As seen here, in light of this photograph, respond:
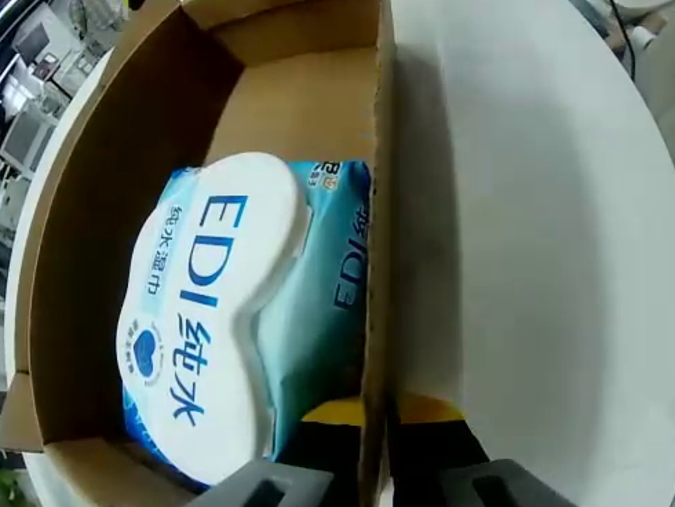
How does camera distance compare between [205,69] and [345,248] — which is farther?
[205,69]

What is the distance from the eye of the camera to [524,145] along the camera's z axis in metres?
0.13

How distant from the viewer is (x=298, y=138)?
0.547 feet

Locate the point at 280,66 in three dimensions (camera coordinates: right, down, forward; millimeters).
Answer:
(-51, -150, 198)

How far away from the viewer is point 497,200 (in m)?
0.13

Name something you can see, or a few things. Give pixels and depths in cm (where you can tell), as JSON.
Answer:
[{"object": "open brown cardboard shoe box", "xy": [124, 166]}, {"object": "white round table", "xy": [525, 204], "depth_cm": 12.4}]

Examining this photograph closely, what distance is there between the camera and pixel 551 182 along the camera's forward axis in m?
0.12

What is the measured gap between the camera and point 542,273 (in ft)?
0.37

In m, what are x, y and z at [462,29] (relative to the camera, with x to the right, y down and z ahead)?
(0.095, -0.190, 0.173)

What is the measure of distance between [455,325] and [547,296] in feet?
0.16

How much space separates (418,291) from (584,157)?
0.14 metres

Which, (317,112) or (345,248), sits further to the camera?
(317,112)

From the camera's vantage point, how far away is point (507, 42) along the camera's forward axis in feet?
0.52

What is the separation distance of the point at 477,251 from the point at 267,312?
0.320ft

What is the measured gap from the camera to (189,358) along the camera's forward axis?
0.250ft

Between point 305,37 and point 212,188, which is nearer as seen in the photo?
point 212,188

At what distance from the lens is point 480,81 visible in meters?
0.15

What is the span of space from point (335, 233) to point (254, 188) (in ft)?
0.10
